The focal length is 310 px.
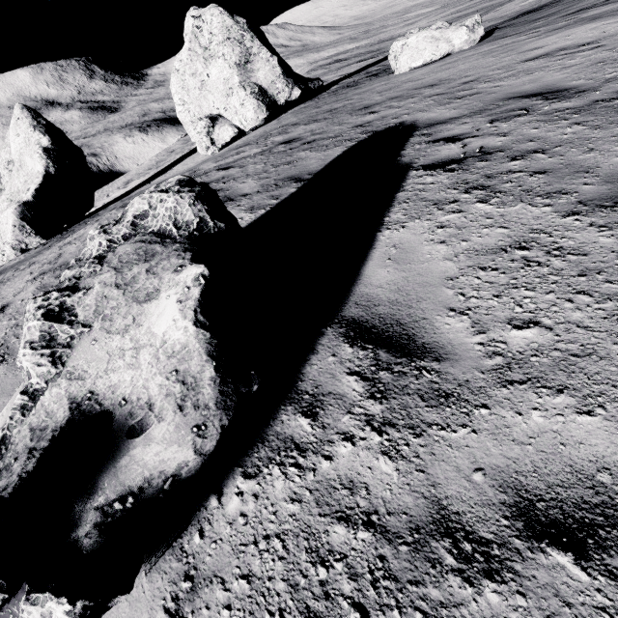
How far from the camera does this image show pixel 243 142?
14.3m

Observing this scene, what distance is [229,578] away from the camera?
151 centimetres

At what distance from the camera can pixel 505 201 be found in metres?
3.05

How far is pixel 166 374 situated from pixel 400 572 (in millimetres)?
1479

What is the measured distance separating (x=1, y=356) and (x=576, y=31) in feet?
44.0

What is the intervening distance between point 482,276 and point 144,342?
2454 mm

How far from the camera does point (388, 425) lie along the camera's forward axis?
1.81 meters

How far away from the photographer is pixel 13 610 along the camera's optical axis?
1343 millimetres

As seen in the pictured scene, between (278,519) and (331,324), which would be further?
(331,324)

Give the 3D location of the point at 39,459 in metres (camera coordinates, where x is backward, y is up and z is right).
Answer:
(-1.46, -0.71, -1.28)

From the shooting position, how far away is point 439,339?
6.99ft

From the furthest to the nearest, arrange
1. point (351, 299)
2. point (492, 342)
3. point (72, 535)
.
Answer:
1. point (351, 299)
2. point (492, 342)
3. point (72, 535)

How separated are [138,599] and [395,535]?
4.37 ft

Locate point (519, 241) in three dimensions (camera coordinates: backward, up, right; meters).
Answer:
(-2.57, 0.56, 1.75)

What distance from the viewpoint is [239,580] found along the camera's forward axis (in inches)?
58.6

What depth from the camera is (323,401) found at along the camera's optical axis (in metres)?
2.06

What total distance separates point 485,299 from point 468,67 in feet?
32.3

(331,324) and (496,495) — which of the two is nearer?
(496,495)

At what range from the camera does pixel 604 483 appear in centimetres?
134

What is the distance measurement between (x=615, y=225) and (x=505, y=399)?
1.81 metres

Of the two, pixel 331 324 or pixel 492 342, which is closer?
pixel 492 342

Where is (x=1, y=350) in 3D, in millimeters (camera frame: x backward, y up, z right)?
(-4121, -547, -4102)

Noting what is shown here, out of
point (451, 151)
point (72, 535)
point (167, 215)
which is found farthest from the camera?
point (451, 151)
